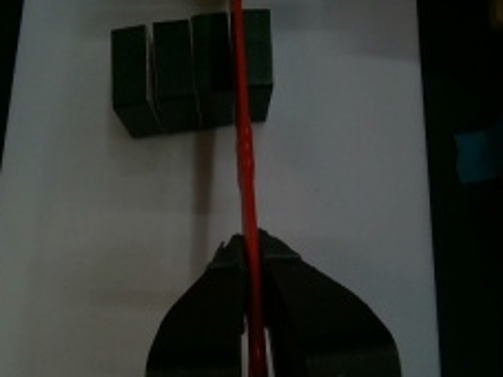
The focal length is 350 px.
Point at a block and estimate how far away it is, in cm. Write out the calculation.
Position in the image: (131, 63)
Edge pixels: (114, 84), (152, 80)
Span in pixels = √((152 − 114)² + (84 − 80)²) = 38 px
True span ≈ 1.9 cm
Distance from the camera = focal length × true span / span in pixels = 350 × 1.9 / 38 = 17.5 cm
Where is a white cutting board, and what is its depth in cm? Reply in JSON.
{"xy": [100, 231], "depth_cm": 20.8}
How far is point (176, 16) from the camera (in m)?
0.224
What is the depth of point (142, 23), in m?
0.223
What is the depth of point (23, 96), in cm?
21.9
